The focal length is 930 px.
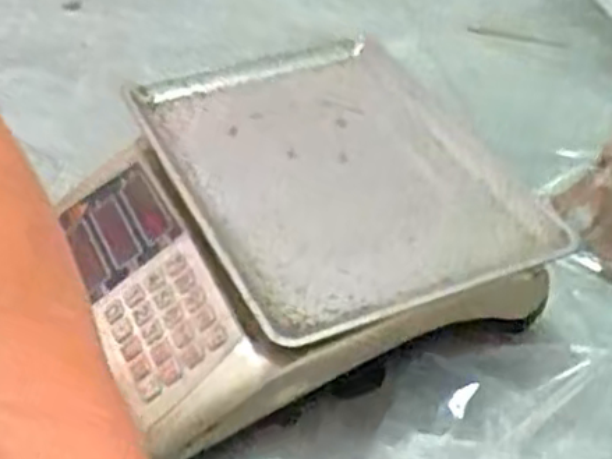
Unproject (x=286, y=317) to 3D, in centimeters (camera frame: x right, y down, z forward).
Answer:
(-1.3, 5.9, 62.4)

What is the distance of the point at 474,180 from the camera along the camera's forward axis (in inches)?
29.15

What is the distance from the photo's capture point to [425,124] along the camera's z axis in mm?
813

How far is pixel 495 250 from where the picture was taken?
2.160 feet

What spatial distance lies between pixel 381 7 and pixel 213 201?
1.858 feet

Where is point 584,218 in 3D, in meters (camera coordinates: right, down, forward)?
(0.252, -0.010, 0.832)

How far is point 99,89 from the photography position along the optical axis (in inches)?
40.20

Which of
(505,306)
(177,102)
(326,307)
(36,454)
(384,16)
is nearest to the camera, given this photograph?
(36,454)

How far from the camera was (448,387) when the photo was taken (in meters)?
0.651

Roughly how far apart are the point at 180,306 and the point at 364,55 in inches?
13.12

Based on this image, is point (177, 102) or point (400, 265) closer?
point (400, 265)

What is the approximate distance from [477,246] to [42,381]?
1.426ft

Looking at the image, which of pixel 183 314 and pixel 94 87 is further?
pixel 94 87

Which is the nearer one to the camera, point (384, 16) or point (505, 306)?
point (505, 306)

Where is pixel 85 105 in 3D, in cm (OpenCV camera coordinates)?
(-23.9, -13.4, 102.2)

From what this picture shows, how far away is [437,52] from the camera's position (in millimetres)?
1129

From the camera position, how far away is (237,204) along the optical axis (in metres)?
0.725

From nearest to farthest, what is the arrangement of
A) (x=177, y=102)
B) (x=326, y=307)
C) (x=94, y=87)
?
1. (x=326, y=307)
2. (x=177, y=102)
3. (x=94, y=87)

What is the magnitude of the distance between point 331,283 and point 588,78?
1.978 ft

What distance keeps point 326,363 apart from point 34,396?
1.239 ft

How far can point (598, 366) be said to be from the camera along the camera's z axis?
0.646 m

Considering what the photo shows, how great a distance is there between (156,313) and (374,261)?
169 millimetres

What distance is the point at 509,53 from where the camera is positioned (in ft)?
3.694
